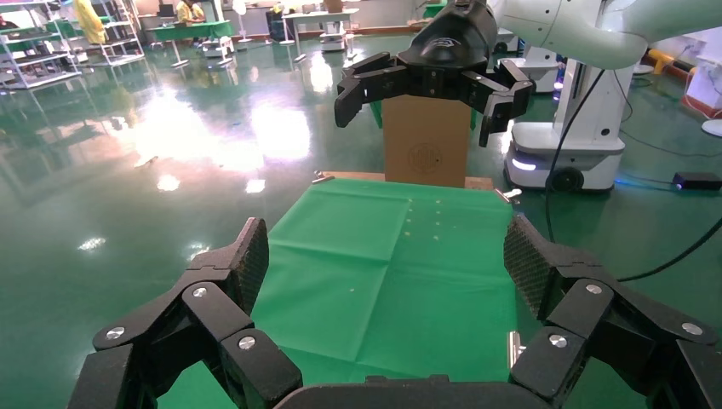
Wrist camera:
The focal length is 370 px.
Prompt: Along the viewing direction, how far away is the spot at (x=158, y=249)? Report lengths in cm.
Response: 205 cm.

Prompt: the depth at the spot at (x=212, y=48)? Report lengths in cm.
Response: 566 cm.

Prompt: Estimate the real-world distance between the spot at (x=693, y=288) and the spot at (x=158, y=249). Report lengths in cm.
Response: 256 cm.

